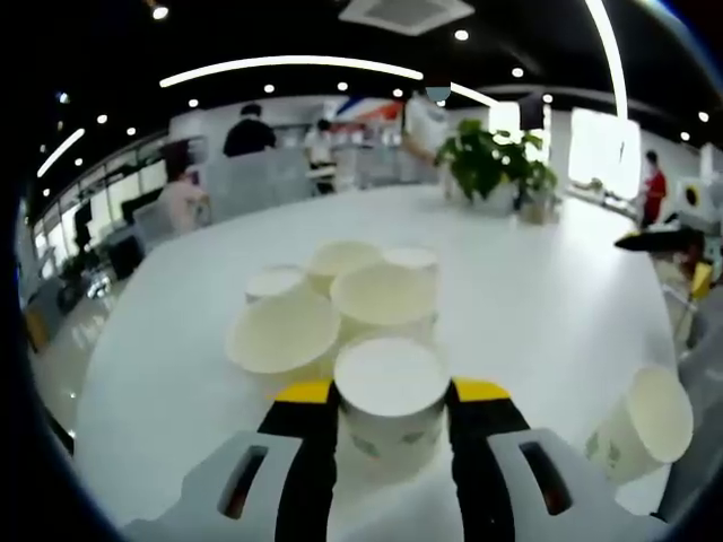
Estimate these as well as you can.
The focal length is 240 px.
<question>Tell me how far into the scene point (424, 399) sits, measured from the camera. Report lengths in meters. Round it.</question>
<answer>approx. 0.09 meters</answer>
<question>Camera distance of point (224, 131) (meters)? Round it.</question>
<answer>approx. 3.09 meters</answer>
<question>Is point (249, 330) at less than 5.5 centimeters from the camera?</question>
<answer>no</answer>
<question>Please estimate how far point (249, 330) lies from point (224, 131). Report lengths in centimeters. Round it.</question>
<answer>approx. 495 centimeters</answer>
